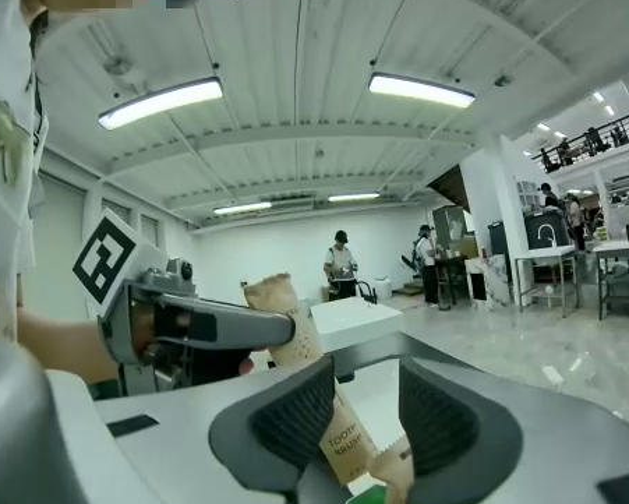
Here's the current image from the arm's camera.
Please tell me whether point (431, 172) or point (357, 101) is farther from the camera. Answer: point (431, 172)
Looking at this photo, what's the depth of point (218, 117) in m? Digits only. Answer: 2.33
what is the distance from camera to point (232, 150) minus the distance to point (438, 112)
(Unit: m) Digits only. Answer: 0.68
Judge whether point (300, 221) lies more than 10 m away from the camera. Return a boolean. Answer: false
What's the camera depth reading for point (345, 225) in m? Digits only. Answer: 5.12
